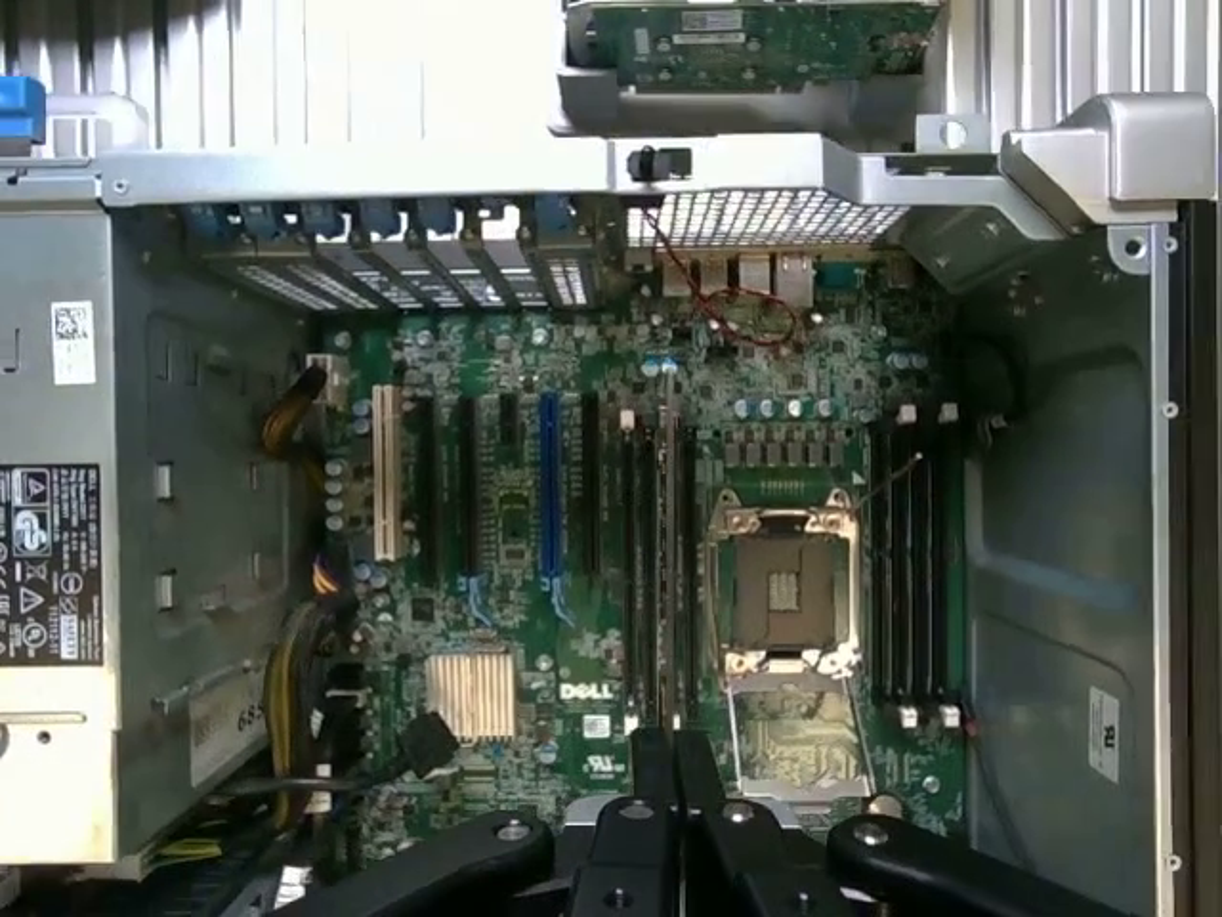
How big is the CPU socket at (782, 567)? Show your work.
Actual size ≈ 8.3 cm
Edge pixels: (782, 509), (782, 673)
Apparent size = 673 - 509 = 164 px
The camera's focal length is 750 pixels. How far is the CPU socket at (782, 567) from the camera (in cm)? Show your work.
Depth = focal length · actual size / apparent size = 750 · 8.3 / 164 = 38.0 cm
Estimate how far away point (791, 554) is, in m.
0.380
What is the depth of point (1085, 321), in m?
0.269
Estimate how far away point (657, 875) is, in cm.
8.4
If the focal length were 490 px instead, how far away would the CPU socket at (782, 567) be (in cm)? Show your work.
Depth = focal length · actual size / apparent size = 490 · 8.3 / 164 = 24.8 cm
